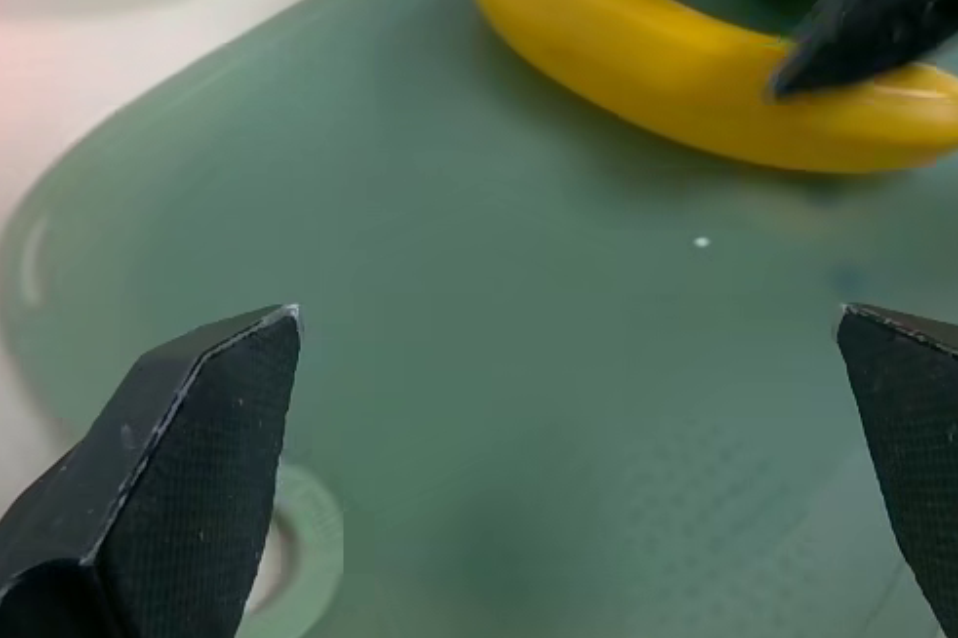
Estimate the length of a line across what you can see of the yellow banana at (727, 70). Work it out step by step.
Real size ≈ 3.2 cm
Edges: (701, 150), (742, 27)
Apparent size = √((742 - 701)² + (150 - 27)²) = 130 px
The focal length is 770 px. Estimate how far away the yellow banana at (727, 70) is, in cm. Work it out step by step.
Distance from the camera = focal length · real size / apparent size = 770 · 3.2 / 130 = 19.0 cm
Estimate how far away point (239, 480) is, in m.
0.080
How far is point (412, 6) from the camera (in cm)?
23.9
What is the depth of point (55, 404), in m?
0.147
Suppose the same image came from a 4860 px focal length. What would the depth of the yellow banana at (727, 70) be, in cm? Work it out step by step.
Distance from the camera = focal length · real size / apparent size = 4860 · 3.2 / 130 = 119.6 cm
